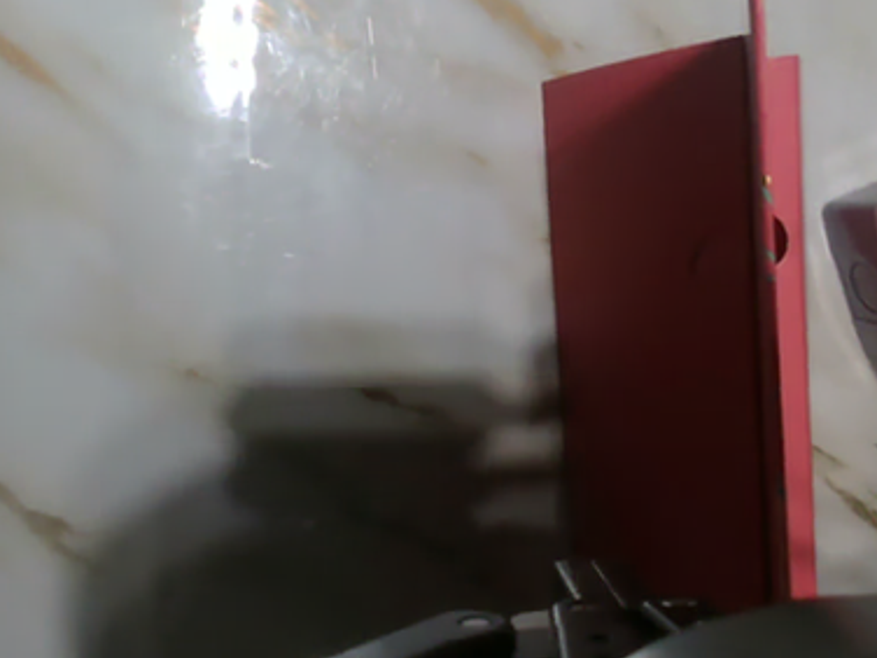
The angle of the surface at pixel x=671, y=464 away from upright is 13 deg.
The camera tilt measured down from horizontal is 79 deg.
